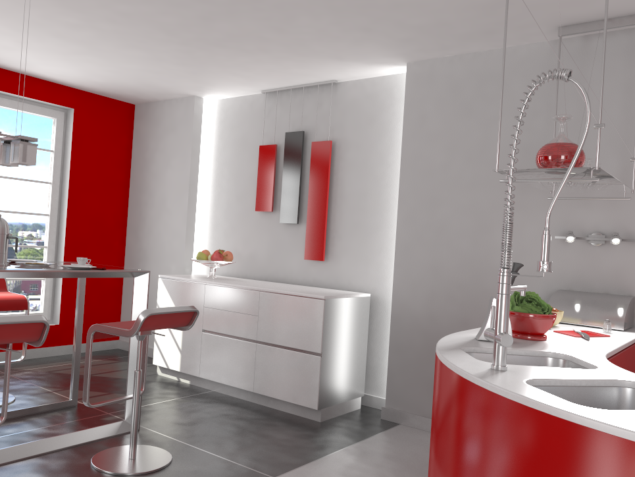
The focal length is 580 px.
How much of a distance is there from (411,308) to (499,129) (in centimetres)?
176

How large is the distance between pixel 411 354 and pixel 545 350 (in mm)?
1945

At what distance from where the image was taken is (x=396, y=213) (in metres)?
4.50

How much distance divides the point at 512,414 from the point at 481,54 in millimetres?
3018

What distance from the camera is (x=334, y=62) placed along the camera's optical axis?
4383 mm

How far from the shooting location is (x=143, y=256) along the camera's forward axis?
6.01 meters

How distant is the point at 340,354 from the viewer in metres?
4.23

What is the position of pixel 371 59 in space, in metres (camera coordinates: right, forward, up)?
(0.39, 4.25, 1.30)

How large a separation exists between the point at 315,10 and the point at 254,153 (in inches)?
84.7

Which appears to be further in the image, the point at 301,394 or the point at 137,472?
the point at 301,394

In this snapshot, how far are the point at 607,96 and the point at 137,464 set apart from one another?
11.0 ft

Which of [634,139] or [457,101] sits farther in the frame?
[457,101]

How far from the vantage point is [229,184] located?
560cm

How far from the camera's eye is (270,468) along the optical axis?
10.4ft

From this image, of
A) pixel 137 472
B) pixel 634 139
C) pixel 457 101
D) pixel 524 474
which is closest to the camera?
pixel 524 474

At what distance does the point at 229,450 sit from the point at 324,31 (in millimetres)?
2650

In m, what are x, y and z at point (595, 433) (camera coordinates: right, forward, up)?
(0.61, 1.30, -0.43)

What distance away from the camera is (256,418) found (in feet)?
13.3

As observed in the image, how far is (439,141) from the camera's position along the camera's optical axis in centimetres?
409

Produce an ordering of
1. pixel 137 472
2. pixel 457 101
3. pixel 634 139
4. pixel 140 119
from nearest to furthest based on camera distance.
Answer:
pixel 137 472 → pixel 634 139 → pixel 457 101 → pixel 140 119

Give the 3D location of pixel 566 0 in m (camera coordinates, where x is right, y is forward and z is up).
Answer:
(1.32, 3.10, 1.25)

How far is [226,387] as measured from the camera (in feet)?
15.2
